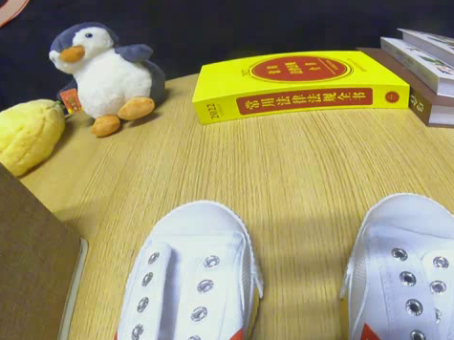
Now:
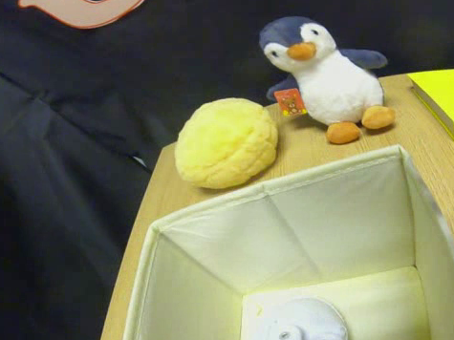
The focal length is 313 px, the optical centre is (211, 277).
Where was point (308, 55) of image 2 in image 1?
[76, 57]
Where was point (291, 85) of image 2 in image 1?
[73, 85]
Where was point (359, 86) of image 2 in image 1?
[119, 80]
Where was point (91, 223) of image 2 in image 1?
out of view
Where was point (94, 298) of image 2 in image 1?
out of view
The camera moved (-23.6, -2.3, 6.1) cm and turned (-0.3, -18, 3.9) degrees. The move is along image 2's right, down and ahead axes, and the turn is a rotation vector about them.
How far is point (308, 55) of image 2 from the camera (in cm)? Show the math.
Same point in image 1: (76, 57)
Lens distortion: too large to triangulate
Depth by eye ≈ 29.4 cm
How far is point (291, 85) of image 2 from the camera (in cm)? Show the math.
Same point in image 1: (73, 85)
Lens distortion: too large to triangulate
Depth by eye ≈ 37.2 cm
